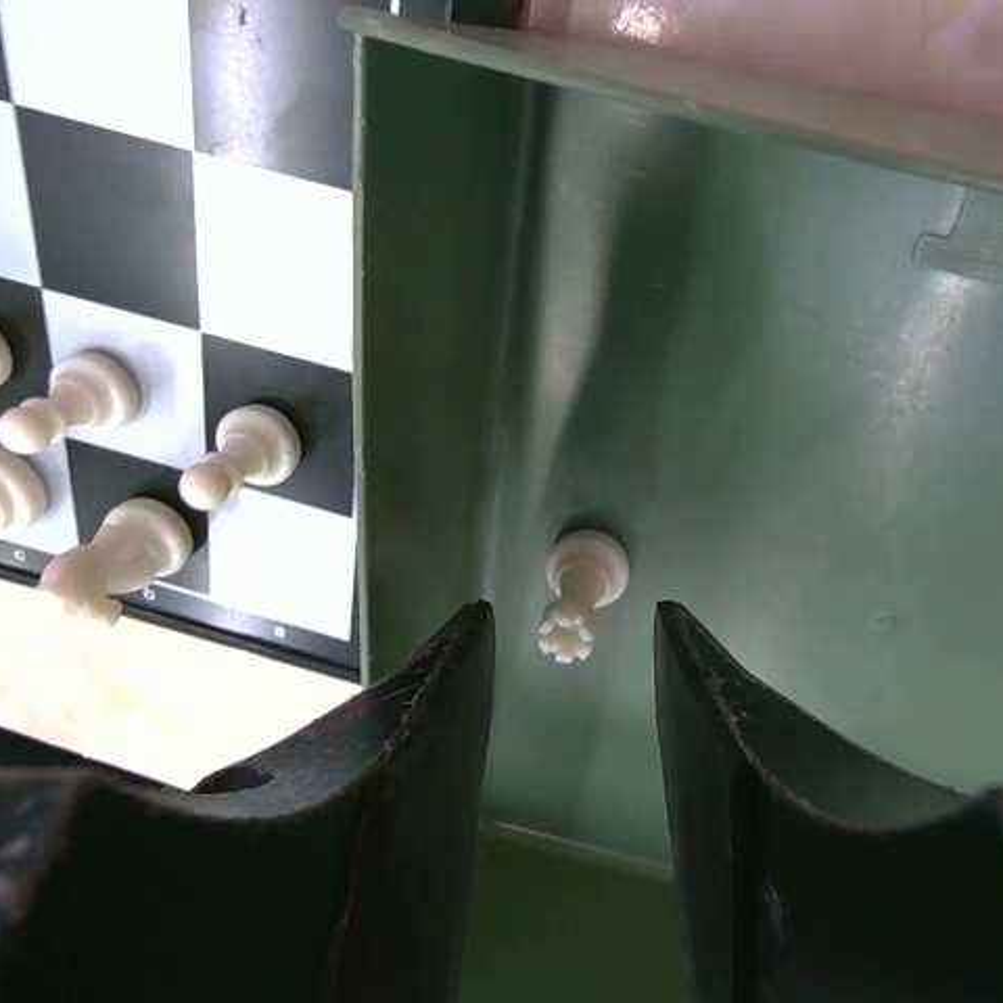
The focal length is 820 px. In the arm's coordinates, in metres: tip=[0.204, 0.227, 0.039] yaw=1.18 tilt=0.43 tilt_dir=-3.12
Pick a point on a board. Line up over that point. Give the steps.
Board: at (138, 166)
Where the gripper would land: (586, 585)
Error right in the image ≈ -0.077 m
Error up in the image ≈ 0.074 m
Image right, in the arm's axes = (cos(yaw), sin(yaw)) = (cos(1.18), sin(1.18)) = (0.381, 0.925)
Image up, in the arm's axes = (-sin(yaw), cos(yaw)) = (-0.925, 0.381)
Move = error right × image right + error up × image up = -0.077 × (0.381, 0.925) + 0.074 × (-0.925, 0.381) = (-0.098, -0.043) m
New position = tip + move = (0.204, 0.227) + (-0.098, -0.043) = (0.106, 0.184) m
Distance to move = √((-0.098)² + (-0.043)²) = 0.107 m
Lined up already (within 0.02 m)? 0.107 ≥ 0.02, so no
